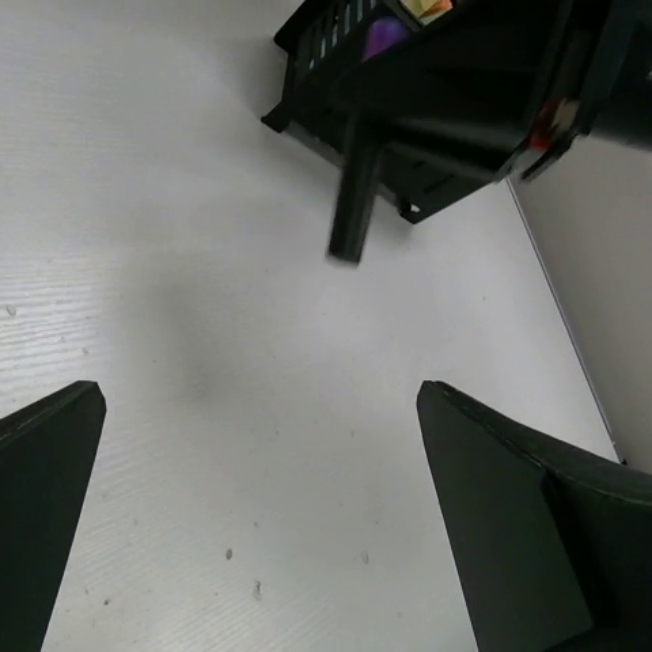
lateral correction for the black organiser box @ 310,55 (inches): 1.2 to the right
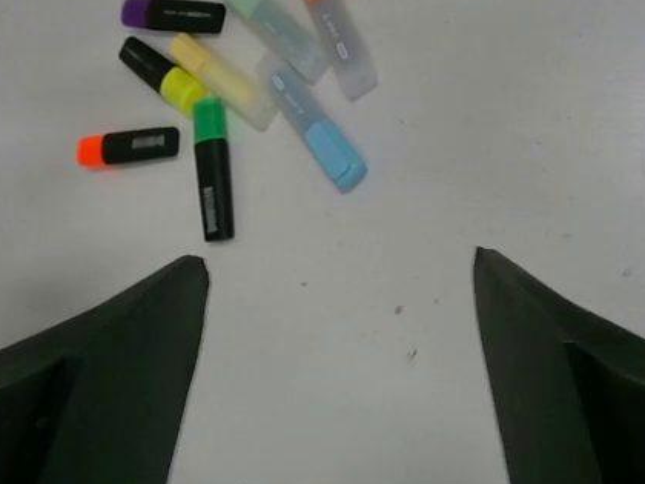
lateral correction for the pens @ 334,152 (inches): 0.4 to the left
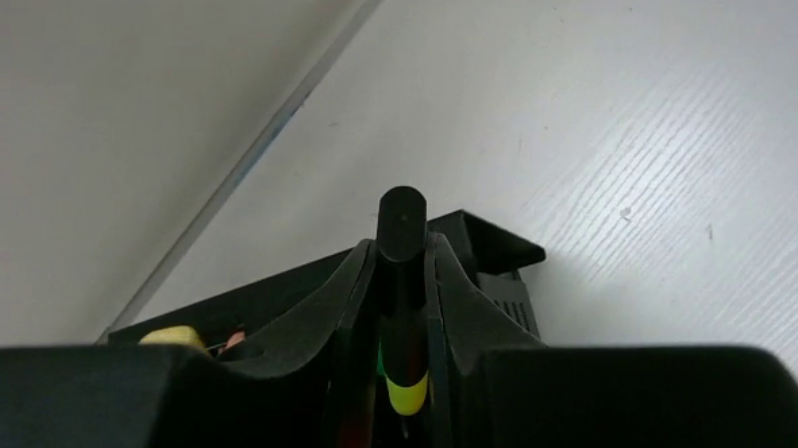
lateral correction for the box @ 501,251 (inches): 1.6 to the right
